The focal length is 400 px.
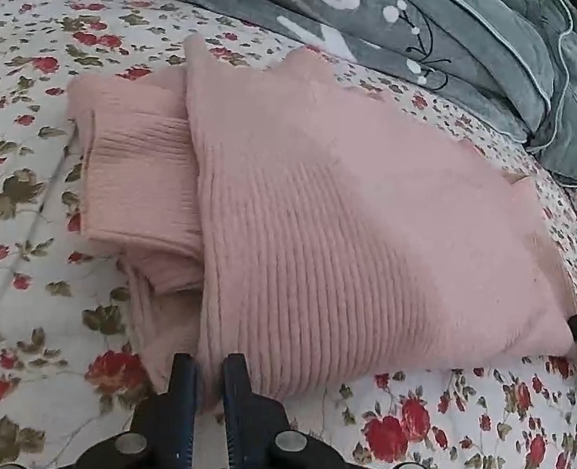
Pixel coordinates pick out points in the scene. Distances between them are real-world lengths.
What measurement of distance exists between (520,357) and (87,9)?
45.0cm

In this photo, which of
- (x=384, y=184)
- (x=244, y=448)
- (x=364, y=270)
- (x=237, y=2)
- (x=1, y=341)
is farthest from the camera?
(x=237, y=2)

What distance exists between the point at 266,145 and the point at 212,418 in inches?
4.63

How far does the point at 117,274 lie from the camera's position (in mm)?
148

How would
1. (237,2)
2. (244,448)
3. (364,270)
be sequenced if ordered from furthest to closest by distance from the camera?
(237,2) > (364,270) > (244,448)

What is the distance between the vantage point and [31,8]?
10.29 inches

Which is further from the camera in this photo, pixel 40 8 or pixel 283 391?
pixel 40 8

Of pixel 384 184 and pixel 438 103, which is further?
pixel 438 103

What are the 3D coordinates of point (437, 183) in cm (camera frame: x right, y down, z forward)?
(11.3, -3.9, 28.2)

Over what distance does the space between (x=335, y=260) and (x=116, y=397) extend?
9.3 cm

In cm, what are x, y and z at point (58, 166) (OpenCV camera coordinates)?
(-10.9, -3.5, 16.7)

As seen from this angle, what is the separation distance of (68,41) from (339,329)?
279mm

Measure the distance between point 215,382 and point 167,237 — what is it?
5.3cm

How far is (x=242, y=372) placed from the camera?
10.4 centimetres

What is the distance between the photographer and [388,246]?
0.520 ft

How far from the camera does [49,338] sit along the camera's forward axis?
0.119 m

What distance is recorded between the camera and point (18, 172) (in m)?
0.154

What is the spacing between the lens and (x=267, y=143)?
0.179m

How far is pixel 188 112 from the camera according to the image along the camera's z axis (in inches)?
6.94

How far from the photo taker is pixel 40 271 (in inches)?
5.19

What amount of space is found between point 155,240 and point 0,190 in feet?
0.280

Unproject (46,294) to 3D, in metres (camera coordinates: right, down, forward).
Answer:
(-0.090, 0.022, 0.128)

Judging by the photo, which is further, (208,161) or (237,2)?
(237,2)
